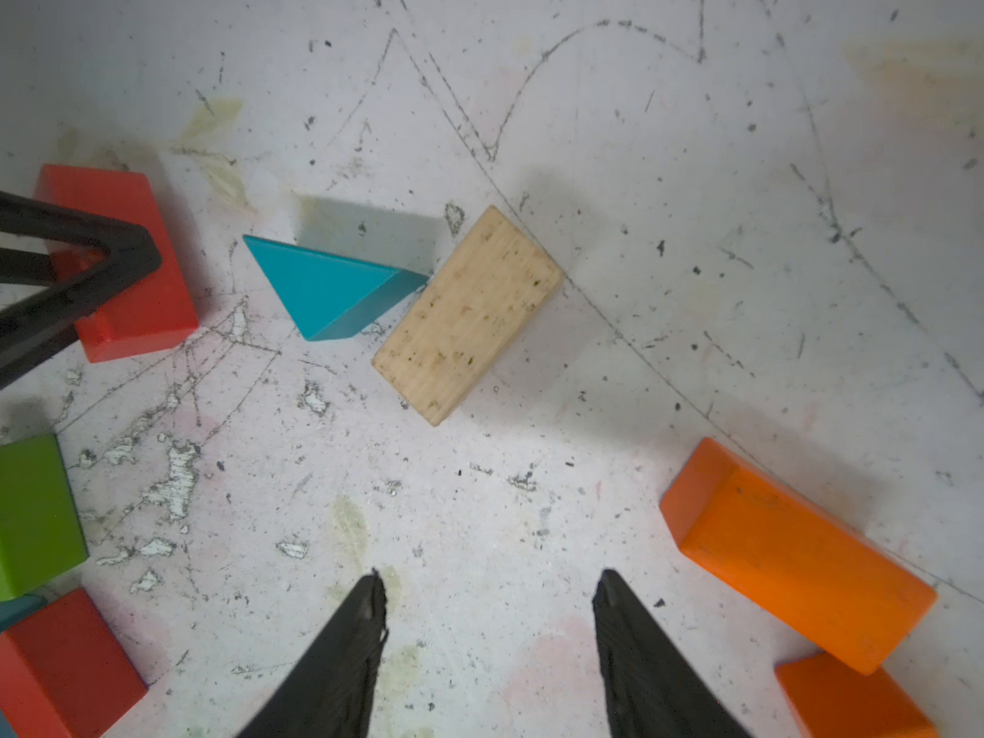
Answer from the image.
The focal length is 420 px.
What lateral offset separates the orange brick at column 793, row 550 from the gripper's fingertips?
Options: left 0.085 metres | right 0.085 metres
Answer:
right 0.085 metres
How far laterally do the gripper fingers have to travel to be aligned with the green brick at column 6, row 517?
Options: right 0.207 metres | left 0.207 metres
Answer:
left 0.207 metres
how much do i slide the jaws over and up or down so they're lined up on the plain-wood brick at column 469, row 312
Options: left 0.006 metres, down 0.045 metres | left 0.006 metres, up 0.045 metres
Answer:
left 0.006 metres, up 0.045 metres
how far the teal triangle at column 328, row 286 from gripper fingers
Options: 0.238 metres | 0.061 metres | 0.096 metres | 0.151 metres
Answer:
0.096 metres
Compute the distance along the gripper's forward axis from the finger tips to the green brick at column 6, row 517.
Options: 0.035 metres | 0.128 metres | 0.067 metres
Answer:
0.067 metres
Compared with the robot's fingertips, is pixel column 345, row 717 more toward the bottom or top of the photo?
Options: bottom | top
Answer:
bottom
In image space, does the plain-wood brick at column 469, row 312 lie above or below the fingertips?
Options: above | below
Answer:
above
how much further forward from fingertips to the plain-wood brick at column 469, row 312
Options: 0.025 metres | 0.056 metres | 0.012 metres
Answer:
0.056 metres
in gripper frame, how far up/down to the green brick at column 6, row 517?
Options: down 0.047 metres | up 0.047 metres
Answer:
down 0.047 metres
